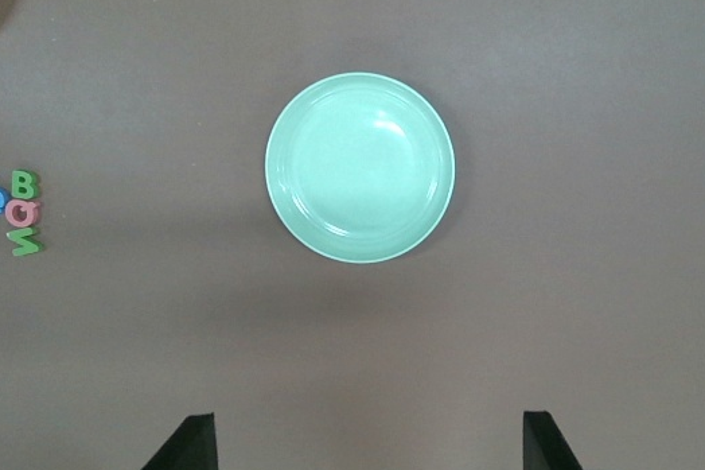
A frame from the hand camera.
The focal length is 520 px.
<question>Determine whether the pale green plate is wider than 300 millimeters.</question>
<answer>no</answer>
